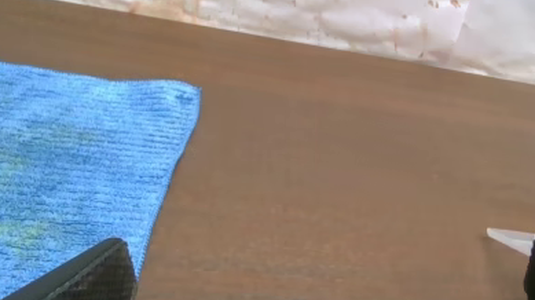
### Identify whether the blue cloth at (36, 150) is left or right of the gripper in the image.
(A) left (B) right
A

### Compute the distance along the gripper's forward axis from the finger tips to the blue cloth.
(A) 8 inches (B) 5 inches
A

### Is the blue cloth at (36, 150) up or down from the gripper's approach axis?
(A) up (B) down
B

